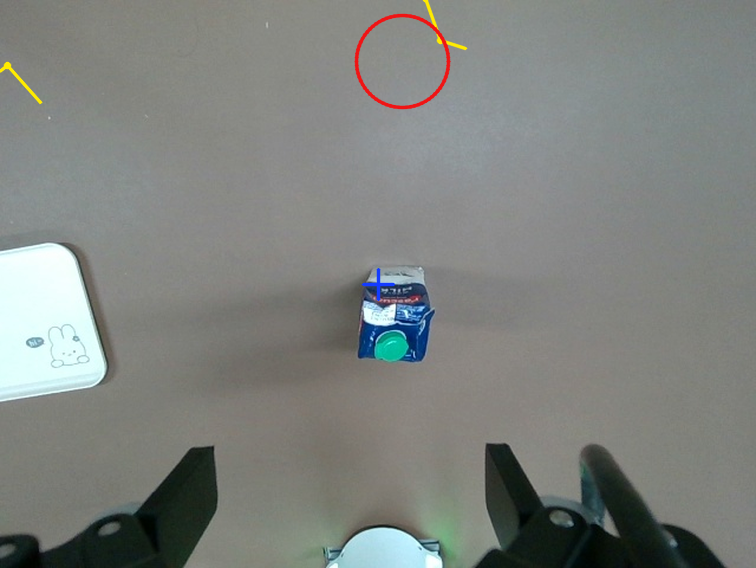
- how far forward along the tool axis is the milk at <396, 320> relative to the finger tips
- around 0.296 m
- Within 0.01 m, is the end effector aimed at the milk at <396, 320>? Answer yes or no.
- no
